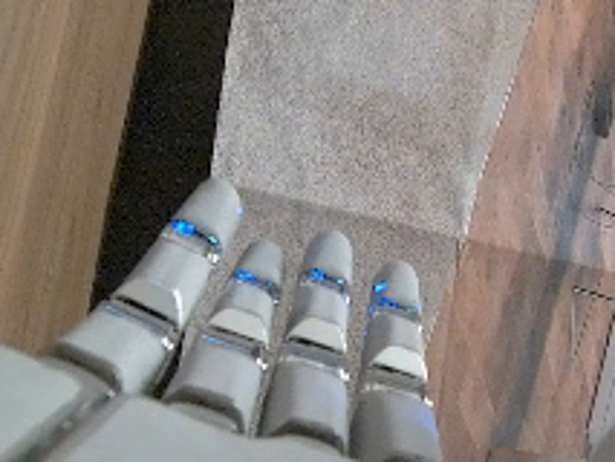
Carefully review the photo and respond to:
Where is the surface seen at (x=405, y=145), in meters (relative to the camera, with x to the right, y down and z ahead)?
(0.078, -0.059, 0.488)

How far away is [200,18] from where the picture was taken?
0.52 meters

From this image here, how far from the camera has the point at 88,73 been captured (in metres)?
0.41

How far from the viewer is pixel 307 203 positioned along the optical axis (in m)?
0.48

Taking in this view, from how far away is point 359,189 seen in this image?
1.586 feet

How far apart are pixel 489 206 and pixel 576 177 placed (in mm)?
78

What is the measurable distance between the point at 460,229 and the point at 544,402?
0.483 ft

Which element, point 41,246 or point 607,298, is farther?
point 607,298

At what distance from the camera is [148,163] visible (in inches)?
20.10

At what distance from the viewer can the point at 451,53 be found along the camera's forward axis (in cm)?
49.4

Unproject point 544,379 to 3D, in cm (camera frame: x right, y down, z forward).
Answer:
(19.2, 11.1, 48.4)

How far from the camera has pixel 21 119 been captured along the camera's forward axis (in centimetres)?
33.4

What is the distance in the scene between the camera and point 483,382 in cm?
48.1

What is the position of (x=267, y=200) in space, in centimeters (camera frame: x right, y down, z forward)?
(-2.5, -1.9, 47.7)

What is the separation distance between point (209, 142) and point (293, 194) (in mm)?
76

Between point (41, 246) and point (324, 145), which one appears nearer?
point (41, 246)

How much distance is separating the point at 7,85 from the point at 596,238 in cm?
41.0

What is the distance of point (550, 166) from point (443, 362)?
17.0 centimetres

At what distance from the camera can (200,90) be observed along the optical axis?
511 millimetres

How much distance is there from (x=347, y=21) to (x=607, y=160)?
232 millimetres
